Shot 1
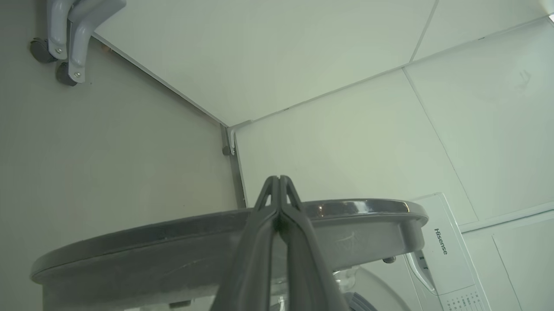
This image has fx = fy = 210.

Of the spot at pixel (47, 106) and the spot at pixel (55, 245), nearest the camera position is the spot at pixel (55, 245).
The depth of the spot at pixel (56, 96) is 59.4 centimeters.
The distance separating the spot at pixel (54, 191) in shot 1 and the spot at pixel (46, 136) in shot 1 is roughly 15.7 centimeters.
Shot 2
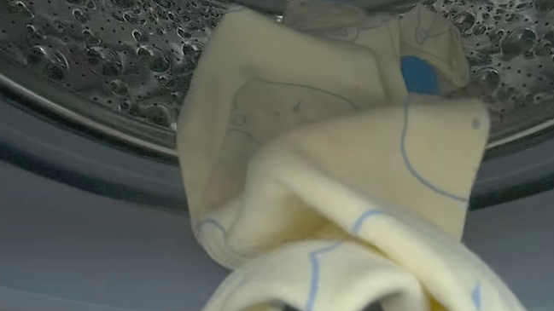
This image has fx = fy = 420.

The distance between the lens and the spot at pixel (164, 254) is 19.9 centimeters.
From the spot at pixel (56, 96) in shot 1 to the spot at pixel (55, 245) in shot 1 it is 42.7 centimeters.
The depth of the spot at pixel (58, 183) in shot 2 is 19.0 centimeters.
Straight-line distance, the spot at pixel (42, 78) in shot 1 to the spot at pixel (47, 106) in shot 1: 9.0 centimeters.
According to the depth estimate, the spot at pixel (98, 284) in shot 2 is 17.3 centimeters from the camera.
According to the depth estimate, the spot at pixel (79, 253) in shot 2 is 17.7 centimeters from the camera.
